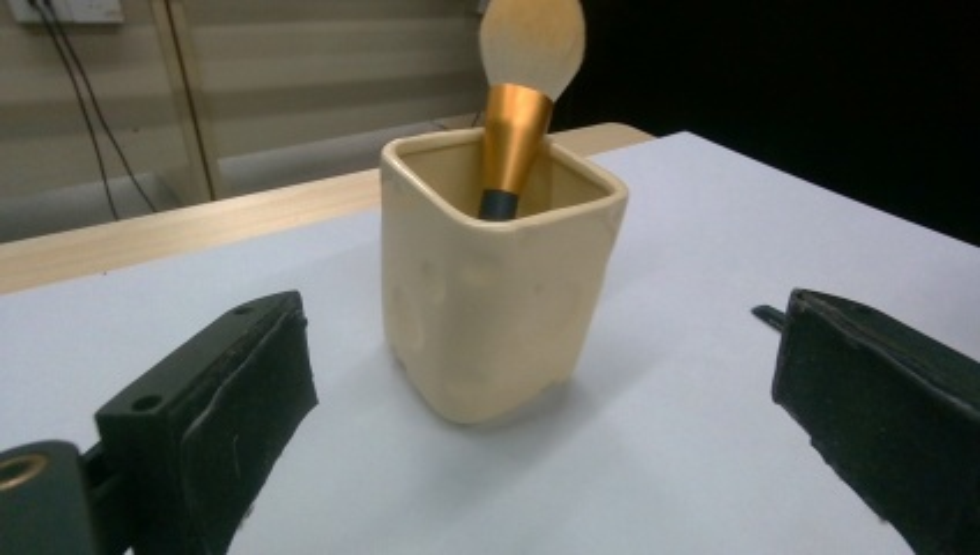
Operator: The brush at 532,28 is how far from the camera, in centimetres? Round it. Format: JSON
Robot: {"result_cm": 21}
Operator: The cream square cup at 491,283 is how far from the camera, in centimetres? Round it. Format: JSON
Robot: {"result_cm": 17}
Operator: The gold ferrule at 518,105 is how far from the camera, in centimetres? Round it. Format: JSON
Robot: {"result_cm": 22}
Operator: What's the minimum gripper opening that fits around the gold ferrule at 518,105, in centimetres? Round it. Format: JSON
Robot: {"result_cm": 2}
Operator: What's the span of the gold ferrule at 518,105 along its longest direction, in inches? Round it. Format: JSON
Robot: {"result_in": 2}
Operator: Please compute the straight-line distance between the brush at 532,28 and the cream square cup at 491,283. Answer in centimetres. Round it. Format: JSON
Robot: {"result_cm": 11}
